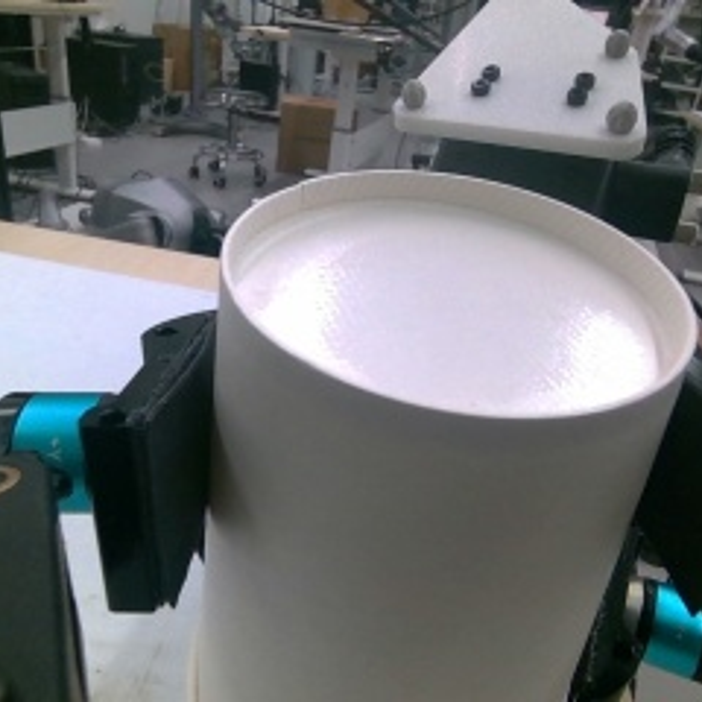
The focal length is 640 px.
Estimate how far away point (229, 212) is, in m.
2.666
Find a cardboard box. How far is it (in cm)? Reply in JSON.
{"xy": [305, 115], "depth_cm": 327.3}
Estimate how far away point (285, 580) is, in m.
0.082
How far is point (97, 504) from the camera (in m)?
0.077
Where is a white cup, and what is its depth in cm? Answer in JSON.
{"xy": [457, 331], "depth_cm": 8.0}
